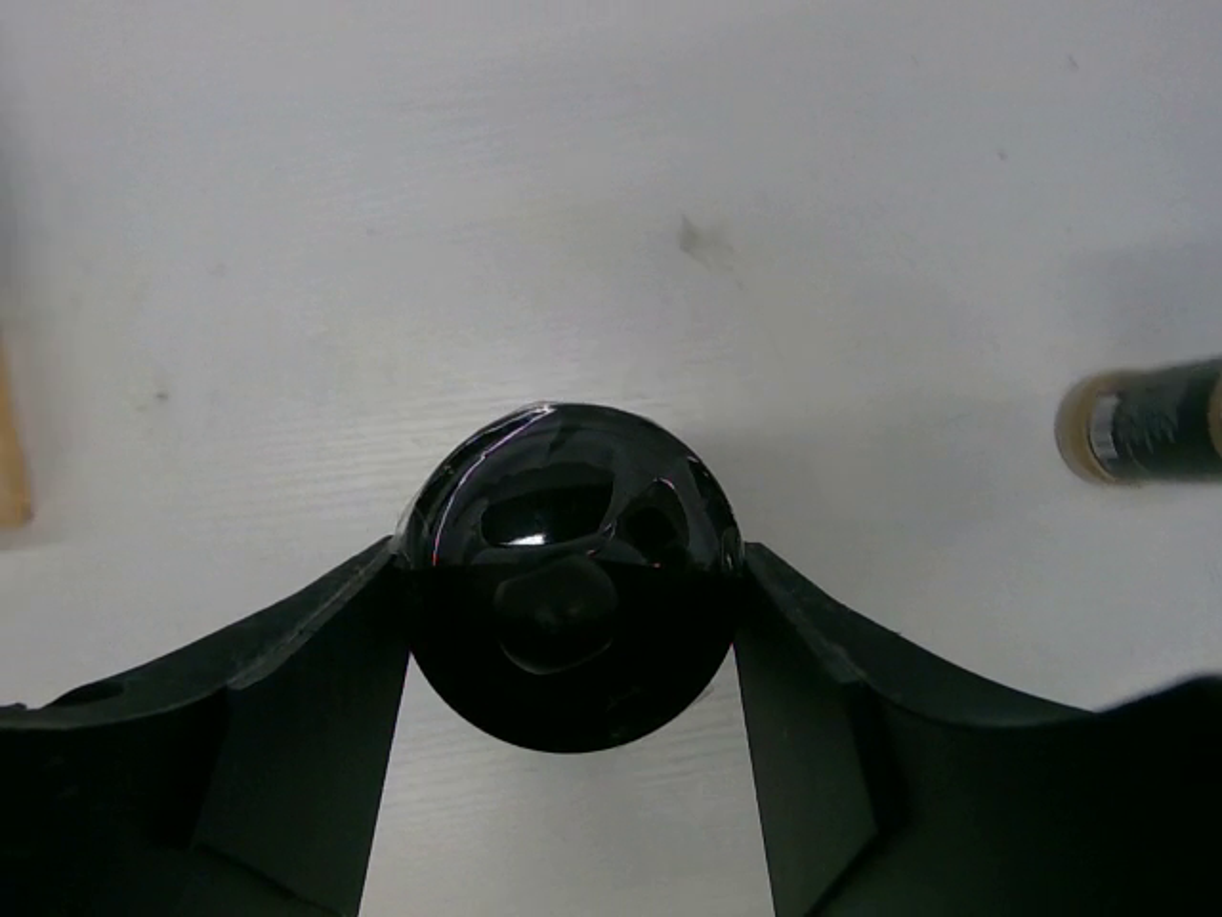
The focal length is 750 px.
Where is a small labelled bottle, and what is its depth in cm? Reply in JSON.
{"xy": [1131, 428], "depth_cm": 21.7}
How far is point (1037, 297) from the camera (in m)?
0.251
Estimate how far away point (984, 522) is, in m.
0.251
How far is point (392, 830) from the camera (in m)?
0.253
